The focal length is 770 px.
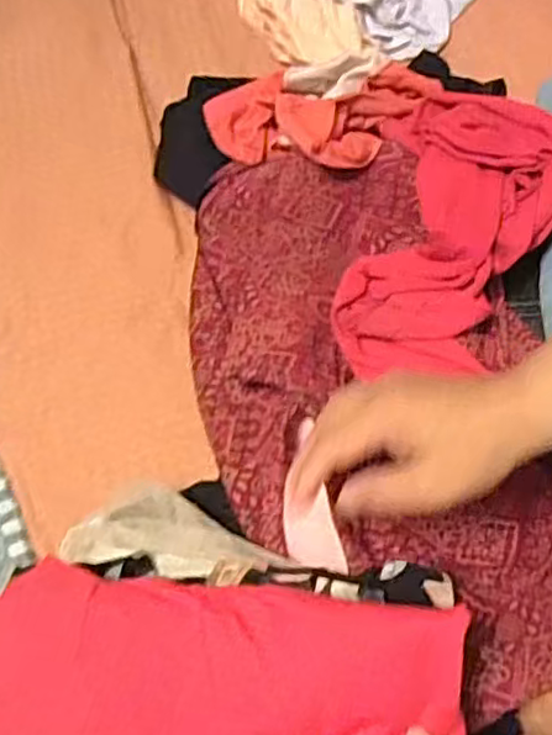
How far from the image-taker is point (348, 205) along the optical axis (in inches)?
24.30

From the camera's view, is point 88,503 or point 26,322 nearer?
point 88,503

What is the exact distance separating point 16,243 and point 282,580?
0.483m

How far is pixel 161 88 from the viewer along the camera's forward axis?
86.7cm

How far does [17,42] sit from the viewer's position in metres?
0.919

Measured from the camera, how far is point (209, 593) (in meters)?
0.464

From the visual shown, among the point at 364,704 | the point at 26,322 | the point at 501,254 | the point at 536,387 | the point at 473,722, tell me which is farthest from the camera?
the point at 26,322

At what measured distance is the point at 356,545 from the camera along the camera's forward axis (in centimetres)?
50.3

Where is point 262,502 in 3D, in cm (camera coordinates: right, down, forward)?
(-0.5, 8.9, 55.5)

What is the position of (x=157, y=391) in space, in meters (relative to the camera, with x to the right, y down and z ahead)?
(-0.102, 0.017, 0.732)

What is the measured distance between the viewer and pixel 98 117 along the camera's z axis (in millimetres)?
858

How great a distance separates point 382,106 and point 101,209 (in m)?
0.312

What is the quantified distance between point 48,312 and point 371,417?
46.8 centimetres

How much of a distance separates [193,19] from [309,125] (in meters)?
0.396

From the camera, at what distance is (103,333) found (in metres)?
0.765

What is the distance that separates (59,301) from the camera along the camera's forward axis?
781 millimetres

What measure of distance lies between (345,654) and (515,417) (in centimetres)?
15.4

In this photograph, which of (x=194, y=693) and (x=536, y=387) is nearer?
(x=536, y=387)

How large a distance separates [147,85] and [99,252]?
223mm

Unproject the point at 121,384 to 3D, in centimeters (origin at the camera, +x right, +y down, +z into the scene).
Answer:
(-13.5, 1.0, 74.1)

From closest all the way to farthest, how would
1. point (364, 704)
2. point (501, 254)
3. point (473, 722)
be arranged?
point (364, 704), point (473, 722), point (501, 254)

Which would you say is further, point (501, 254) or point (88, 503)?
point (88, 503)

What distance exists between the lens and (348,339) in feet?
1.881
